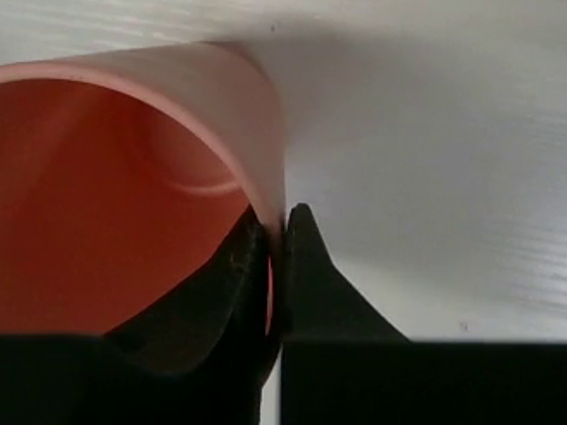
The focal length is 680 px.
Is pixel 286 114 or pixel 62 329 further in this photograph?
pixel 286 114

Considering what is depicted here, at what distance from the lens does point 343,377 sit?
3.4 cm

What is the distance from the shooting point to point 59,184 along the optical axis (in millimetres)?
197

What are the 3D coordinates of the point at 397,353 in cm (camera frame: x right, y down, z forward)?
(0.6, 0.7, 3.4)

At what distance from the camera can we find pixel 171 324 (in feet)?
0.279

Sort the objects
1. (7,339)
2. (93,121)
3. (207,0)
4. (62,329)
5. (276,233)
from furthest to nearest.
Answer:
(207,0) > (93,121) > (62,329) > (276,233) > (7,339)

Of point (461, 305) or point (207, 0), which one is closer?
point (207, 0)

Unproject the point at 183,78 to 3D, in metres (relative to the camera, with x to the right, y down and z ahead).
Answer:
(-0.023, -0.031, 0.152)

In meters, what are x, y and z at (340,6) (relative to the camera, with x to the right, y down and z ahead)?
(0.020, -0.072, 0.228)

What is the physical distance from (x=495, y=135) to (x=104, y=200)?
13.5 cm

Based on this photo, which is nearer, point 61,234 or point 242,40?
point 61,234

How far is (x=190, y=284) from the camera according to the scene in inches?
3.92

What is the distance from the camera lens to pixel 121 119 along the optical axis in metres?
0.227

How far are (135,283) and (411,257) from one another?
0.358 feet

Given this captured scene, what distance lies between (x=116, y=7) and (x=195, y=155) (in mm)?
62

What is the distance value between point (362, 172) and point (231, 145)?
13.3cm

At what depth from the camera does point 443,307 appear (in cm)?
26.5

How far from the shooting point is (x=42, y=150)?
7.34 inches

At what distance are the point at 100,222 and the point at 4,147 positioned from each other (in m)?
0.046

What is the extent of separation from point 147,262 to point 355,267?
8.9 cm

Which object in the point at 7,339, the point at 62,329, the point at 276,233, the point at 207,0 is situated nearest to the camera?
the point at 7,339

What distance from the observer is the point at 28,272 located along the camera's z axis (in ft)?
0.582

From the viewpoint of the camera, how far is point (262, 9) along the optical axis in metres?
0.232
